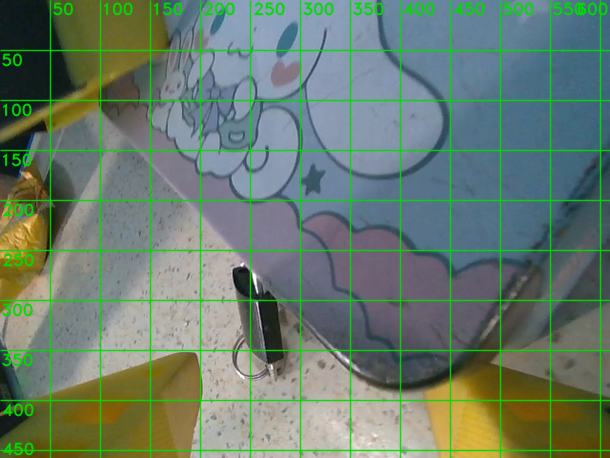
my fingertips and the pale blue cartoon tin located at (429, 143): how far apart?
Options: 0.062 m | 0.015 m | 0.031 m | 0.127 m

0.062 m

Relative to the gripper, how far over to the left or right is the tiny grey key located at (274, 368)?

Left 0.015 m.

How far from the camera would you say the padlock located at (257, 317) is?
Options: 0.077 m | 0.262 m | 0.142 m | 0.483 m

0.142 m

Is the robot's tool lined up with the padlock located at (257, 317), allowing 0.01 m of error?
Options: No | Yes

No

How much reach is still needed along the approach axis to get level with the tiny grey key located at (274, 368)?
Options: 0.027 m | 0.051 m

0.051 m

